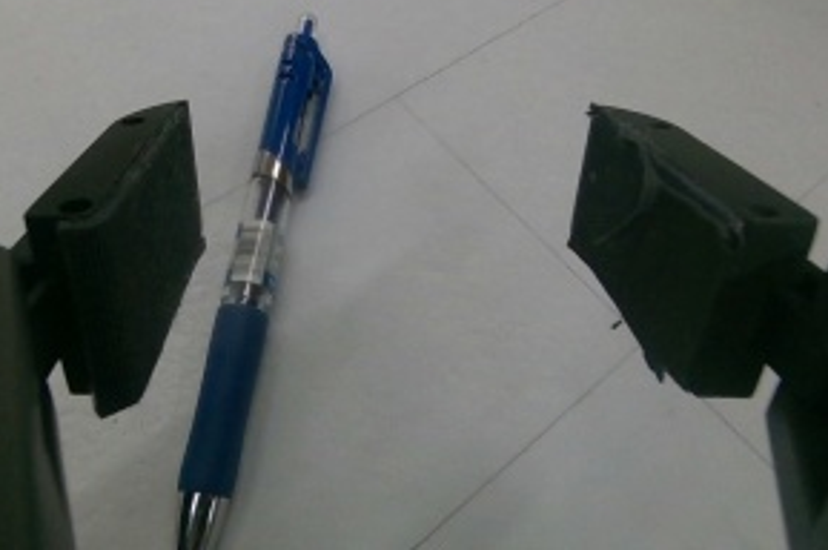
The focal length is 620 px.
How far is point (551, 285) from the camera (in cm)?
15.2
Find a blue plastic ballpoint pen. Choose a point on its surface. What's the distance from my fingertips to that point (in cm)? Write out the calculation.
Where the fingertips would meet: pixel (374, 179), depth: about 10.8 cm
Blue plastic ballpoint pen: pixel (302, 75), depth: about 17.5 cm
Forward = object depth - fingertip depth = 17.5 - 10.8 = 6.7 cm
Right of the fingertips: about -1.7 cm
Down from the fingertips: about -3.2 cm
Straight-line distance = sqrt(forward^2 + right^2 + down^2) = sqrt(6.7^2 + (-1.7)^2 + (-3.2)^2) = 7.6 cm
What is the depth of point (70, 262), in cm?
7.6
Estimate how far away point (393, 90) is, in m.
0.183
